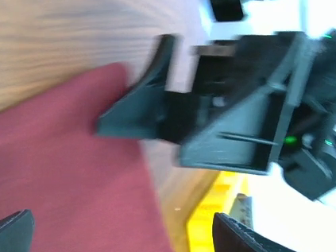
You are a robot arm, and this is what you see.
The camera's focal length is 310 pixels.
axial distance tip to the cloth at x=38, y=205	0.04m
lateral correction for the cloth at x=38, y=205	left
